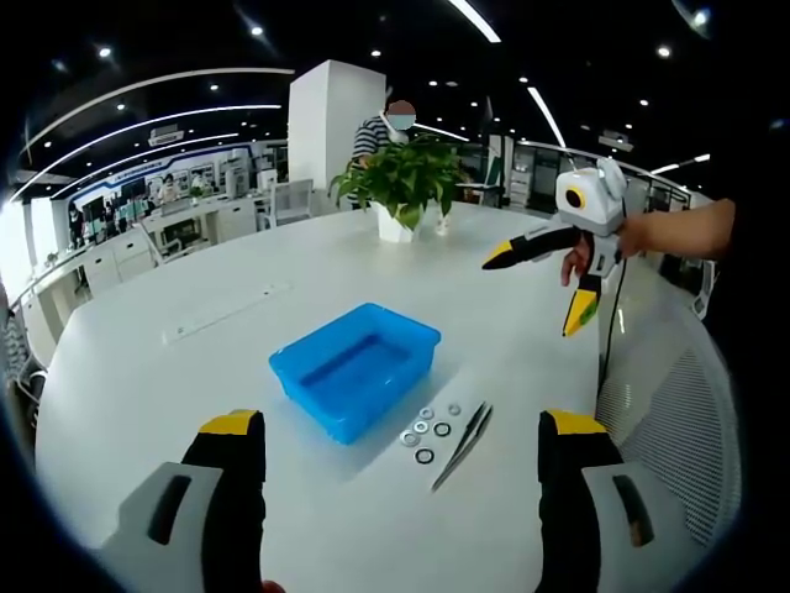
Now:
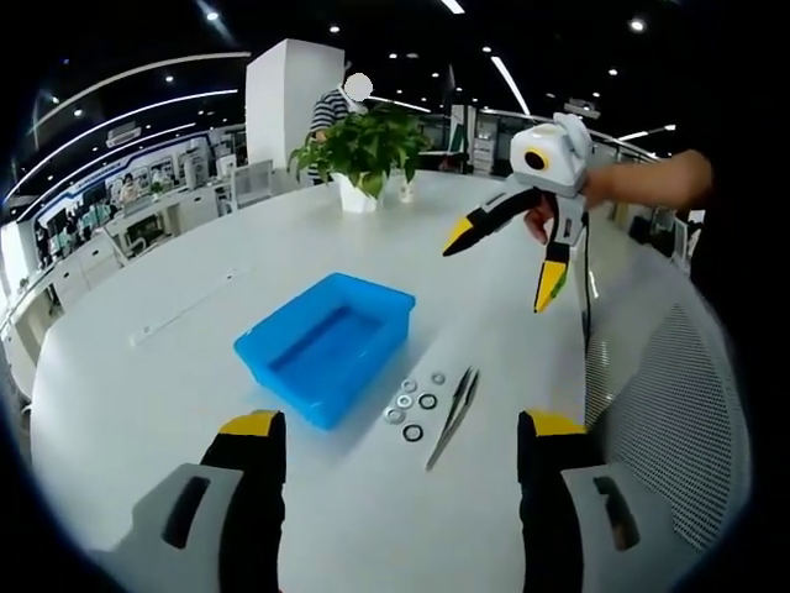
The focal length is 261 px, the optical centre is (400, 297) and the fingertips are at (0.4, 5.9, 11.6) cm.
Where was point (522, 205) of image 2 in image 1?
[560, 242]
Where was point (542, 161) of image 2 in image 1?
[579, 199]
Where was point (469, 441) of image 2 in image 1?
[476, 468]
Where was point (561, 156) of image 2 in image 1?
[597, 195]
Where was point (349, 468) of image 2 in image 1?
[363, 483]
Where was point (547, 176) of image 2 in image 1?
[584, 214]
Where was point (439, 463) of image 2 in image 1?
[446, 485]
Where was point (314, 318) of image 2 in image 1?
[345, 342]
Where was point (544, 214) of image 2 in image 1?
[582, 255]
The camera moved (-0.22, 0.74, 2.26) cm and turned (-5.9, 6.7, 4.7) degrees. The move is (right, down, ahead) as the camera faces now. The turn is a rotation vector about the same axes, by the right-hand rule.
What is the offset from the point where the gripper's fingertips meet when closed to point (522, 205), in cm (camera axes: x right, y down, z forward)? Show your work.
Same point in image 1: (560, 242)
Lens distortion: too large to triangulate
Estimated depth ~ 25.3 cm
Right of the camera ~ 13.5 cm
Down from the camera ~ -10.1 cm
Offset = (right, down, depth) - fingertips = (13.5, -10.1, 25.3) - (0.4, 5.9, 11.6) = (13.1, -16.0, 13.7) cm
Between the fingers? no
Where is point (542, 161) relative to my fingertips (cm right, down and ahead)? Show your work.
Same point in image 1: (579, 199)
Lens distortion: too large to triangulate
Estimated depth ~ 19.4 cm
Right of the camera ~ 13.3 cm
Down from the camera ~ -12.7 cm
Offset = (right, down, depth) - fingertips = (13.3, -12.7, 19.4) - (0.4, 5.9, 11.6) = (12.9, -18.6, 7.8) cm
Between the fingers? no
